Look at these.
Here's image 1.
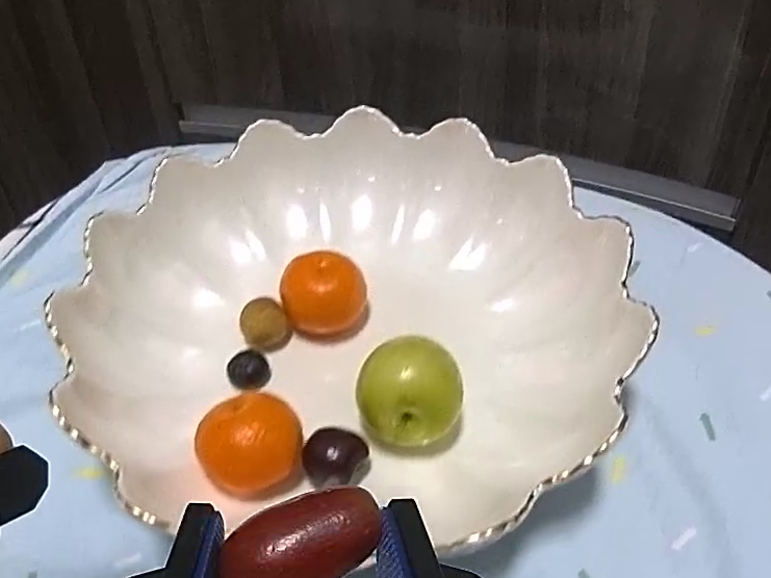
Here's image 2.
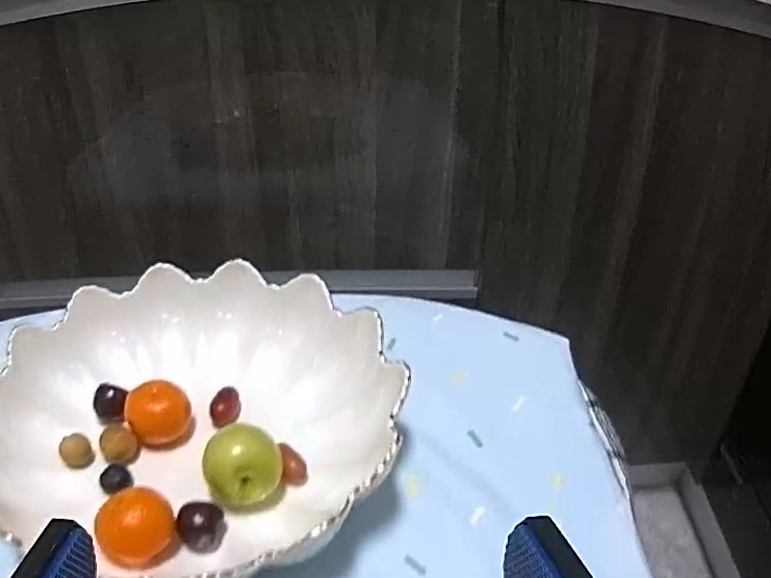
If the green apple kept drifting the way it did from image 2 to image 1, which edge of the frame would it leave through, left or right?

Right

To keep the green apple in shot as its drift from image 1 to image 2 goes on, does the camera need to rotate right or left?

Left

